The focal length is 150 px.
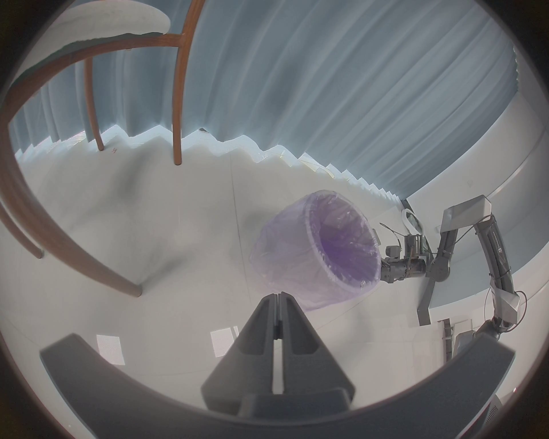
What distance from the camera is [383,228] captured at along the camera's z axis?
3.215 feet

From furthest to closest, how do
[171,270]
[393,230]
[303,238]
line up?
[393,230] → [171,270] → [303,238]

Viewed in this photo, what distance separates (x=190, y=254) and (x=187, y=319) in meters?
0.162

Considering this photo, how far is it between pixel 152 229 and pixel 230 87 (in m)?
0.510

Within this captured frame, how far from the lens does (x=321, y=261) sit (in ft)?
0.727

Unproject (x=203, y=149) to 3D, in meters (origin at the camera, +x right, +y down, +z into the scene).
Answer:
(-0.290, -0.286, 0.541)

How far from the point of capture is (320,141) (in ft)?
2.518

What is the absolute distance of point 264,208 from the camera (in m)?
0.540

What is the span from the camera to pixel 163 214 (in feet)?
1.180

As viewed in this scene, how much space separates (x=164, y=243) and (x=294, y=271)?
0.330 meters

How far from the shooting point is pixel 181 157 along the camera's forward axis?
0.439 metres

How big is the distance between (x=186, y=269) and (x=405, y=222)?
1.926m

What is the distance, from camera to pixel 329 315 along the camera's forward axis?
17.20 inches

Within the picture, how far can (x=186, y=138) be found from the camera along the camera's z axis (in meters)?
0.524

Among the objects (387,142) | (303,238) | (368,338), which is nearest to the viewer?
(303,238)

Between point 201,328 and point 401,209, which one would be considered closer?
point 201,328

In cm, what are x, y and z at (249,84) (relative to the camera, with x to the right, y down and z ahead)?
(-8.5, -46.5, 39.8)

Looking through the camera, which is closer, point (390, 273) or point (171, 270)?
point (171, 270)

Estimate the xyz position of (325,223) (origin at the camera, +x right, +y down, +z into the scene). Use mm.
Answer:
(141, 11, 399)

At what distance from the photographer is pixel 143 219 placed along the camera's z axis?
12.78 inches

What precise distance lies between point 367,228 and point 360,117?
62.7 cm

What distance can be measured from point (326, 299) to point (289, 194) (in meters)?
0.473

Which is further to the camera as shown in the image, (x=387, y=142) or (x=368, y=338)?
(x=387, y=142)
